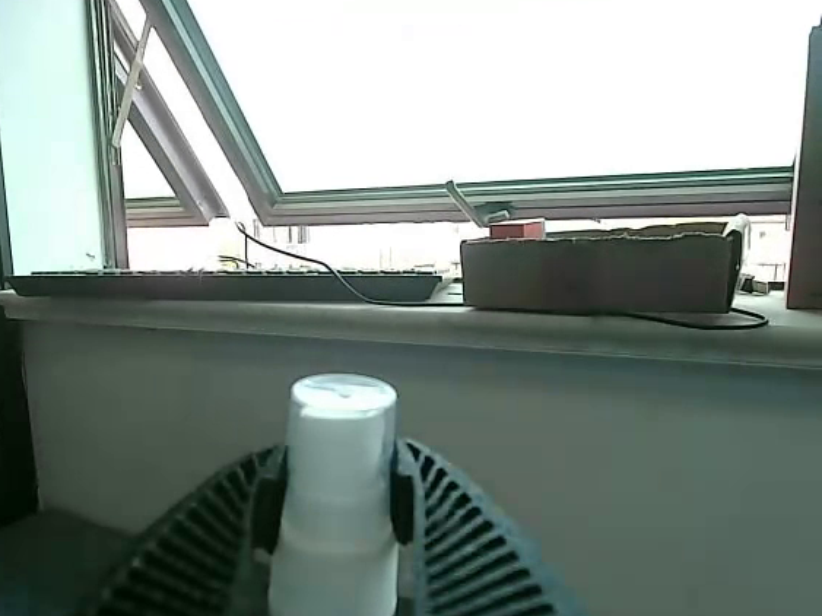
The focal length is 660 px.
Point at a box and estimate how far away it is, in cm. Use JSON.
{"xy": [673, 266], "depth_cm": 42.6}
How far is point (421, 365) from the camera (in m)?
0.550
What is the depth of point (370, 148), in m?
1.055
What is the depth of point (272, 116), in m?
1.077
